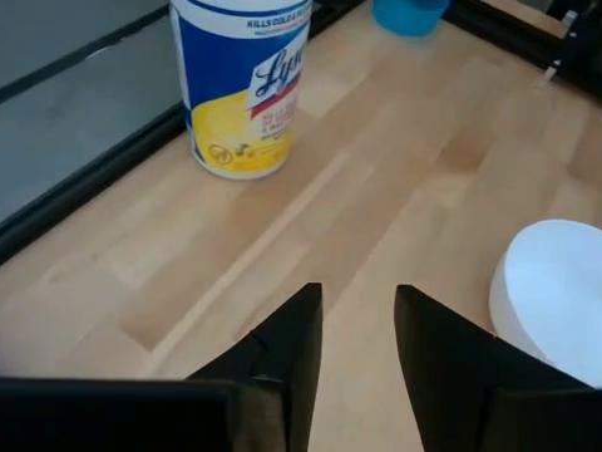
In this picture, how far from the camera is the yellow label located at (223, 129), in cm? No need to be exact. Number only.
36
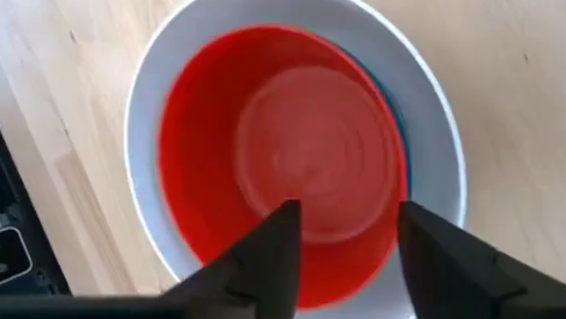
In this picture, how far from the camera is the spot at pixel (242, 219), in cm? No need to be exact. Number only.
19
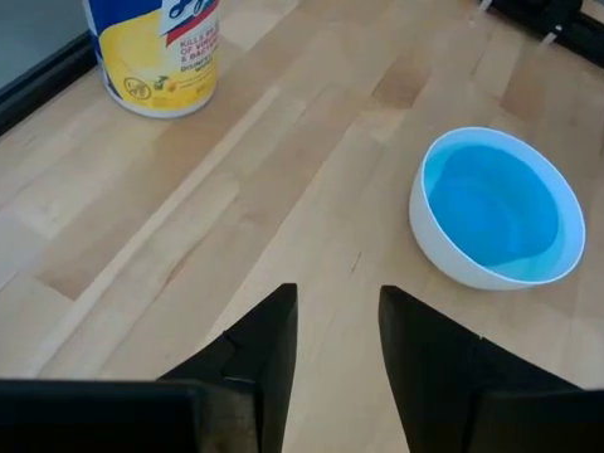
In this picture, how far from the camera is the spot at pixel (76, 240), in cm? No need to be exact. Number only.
31
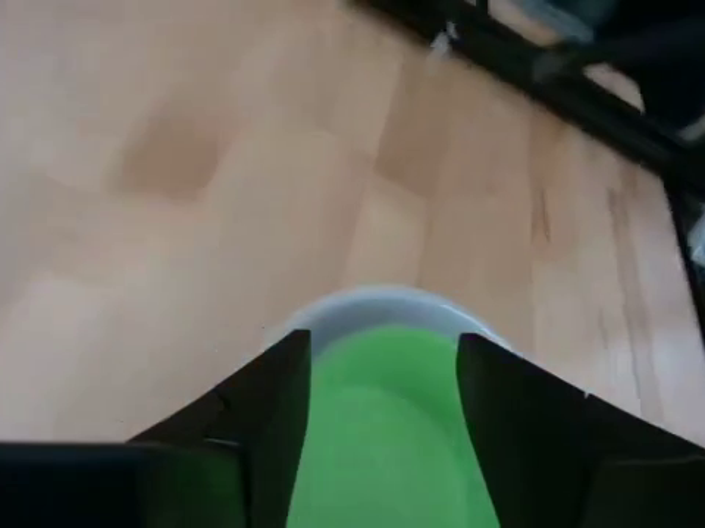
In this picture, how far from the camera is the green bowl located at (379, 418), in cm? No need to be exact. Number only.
23
